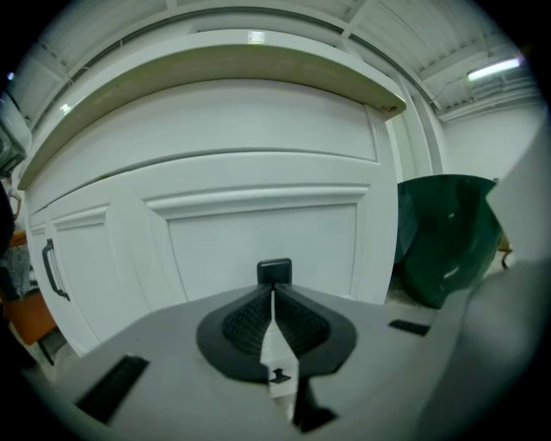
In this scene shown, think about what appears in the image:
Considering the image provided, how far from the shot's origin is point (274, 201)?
119 millimetres

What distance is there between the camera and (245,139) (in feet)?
0.325

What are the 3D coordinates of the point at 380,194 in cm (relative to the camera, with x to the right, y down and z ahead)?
(13.8, -3.4, 14.1)

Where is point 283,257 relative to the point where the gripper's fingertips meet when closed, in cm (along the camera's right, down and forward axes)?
(0.1, -1.6, 1.8)

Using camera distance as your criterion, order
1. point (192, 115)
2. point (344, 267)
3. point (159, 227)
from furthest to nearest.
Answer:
point (344, 267), point (159, 227), point (192, 115)

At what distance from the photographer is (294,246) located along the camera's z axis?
0.129m

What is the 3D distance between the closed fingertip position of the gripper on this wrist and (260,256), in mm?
31

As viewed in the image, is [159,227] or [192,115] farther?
[159,227]

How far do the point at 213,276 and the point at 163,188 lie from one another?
99 mm

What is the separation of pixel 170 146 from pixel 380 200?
0.236 meters

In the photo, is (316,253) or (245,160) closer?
(245,160)

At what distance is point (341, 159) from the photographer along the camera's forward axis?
127 mm

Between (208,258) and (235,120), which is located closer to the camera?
(235,120)

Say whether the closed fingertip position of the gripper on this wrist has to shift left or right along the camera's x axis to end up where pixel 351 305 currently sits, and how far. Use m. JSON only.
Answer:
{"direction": "right", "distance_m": 0.034}

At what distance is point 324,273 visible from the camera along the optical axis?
13.9cm

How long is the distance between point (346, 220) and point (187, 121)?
187mm

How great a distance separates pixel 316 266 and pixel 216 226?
0.112 meters

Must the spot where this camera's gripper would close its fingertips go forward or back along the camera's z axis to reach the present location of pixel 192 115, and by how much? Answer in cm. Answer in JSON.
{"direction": "back", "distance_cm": 2.6}

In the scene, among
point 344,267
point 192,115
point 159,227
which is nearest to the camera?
point 192,115

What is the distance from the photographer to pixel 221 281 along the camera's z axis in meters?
0.118

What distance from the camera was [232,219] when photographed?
117 millimetres

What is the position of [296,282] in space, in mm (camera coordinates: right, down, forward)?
(24, 70, 134)

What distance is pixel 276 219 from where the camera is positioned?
12.3 cm

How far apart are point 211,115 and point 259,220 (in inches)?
4.11

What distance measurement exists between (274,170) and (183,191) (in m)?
0.085

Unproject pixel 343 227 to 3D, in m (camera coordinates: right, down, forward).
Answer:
(0.077, 0.009, 0.137)

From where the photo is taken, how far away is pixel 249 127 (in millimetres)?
98
